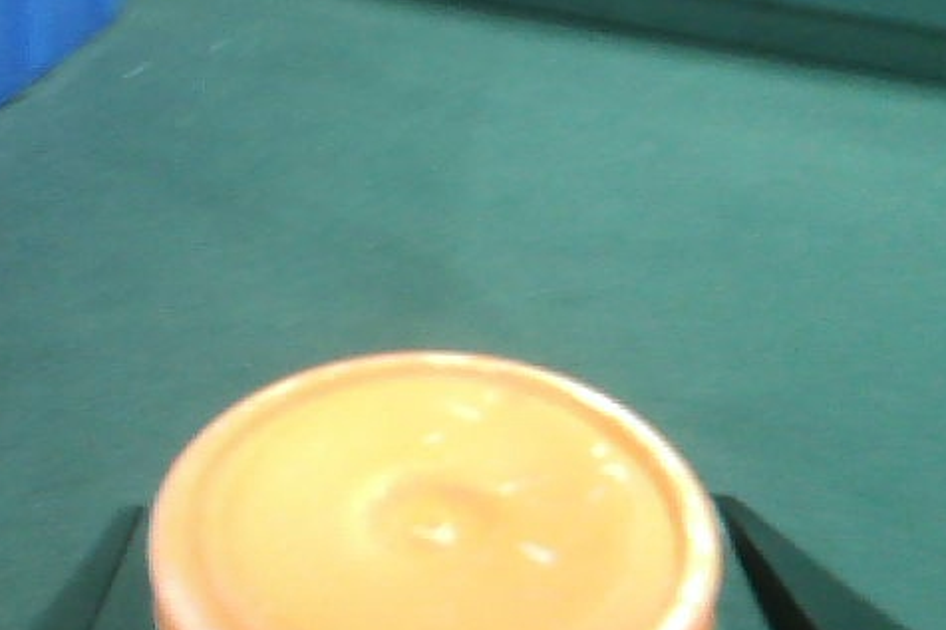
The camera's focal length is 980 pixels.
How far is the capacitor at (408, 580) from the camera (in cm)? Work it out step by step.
Real size ≈ 4.5 cm
Edges: (152, 580), (722, 580)
Size in the image = 722 - 152 = 570 px
Depth = focal length * real size / size in the image = 980 * 4.5 / 570 = 7.7 cm
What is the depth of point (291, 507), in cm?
8.4
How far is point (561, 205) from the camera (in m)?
0.541
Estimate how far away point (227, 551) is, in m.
0.079
